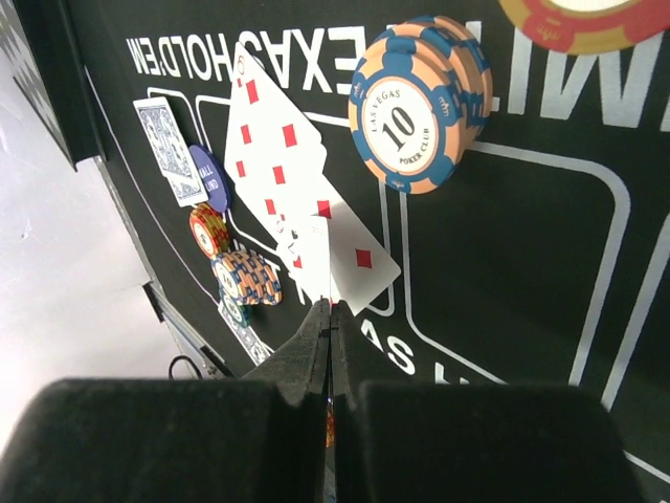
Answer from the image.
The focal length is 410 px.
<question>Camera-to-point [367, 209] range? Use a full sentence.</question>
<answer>Measured from the camera, point [367, 209] is 17.0 centimetres away.</answer>
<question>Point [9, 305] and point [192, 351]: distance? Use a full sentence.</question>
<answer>A string stretched from point [9, 305] to point [192, 351] would measure 28.2 centimetres.</answer>
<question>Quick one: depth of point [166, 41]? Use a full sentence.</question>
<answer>The estimated depth of point [166, 41] from the camera is 23.4 centimetres.</answer>
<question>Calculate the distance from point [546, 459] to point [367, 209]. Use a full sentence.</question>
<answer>The direct distance between point [546, 459] and point [367, 209] works out to 14.4 centimetres.</answer>
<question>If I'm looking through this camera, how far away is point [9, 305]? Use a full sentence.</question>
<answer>Looking through the camera, point [9, 305] is about 61.7 centimetres away.</answer>
